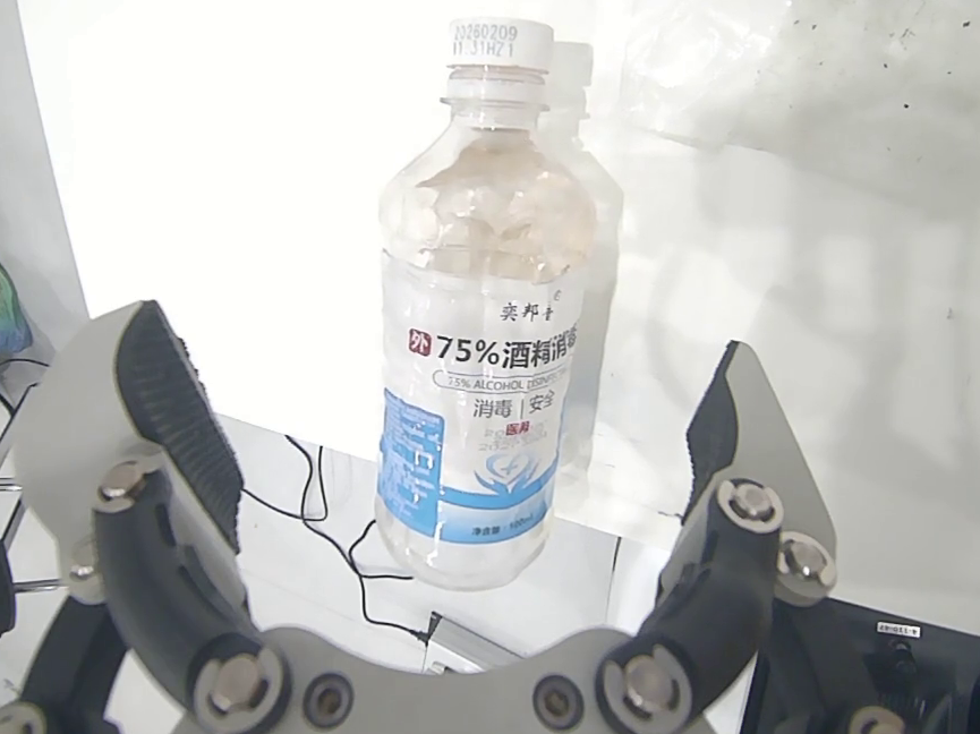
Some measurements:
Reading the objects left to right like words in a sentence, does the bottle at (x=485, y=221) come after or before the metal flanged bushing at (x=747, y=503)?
before
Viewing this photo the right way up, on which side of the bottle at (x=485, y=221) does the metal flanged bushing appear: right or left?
right
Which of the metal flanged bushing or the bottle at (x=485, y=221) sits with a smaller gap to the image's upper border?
the bottle
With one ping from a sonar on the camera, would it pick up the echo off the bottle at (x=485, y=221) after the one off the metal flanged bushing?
yes
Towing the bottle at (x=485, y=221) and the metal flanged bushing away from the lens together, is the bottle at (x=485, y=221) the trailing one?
no
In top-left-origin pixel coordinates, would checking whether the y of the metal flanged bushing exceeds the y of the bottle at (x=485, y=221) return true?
yes
